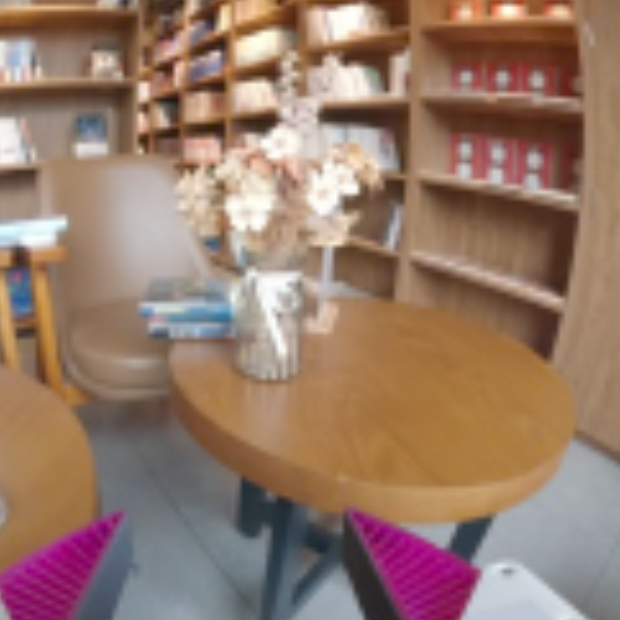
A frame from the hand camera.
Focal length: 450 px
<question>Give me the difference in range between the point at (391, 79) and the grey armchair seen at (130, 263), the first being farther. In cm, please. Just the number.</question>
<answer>83</answer>
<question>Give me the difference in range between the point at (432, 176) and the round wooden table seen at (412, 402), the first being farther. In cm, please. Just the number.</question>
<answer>144</answer>
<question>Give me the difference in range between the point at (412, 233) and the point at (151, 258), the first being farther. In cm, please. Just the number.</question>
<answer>90</answer>
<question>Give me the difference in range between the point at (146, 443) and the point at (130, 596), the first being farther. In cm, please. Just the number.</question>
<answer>54</answer>
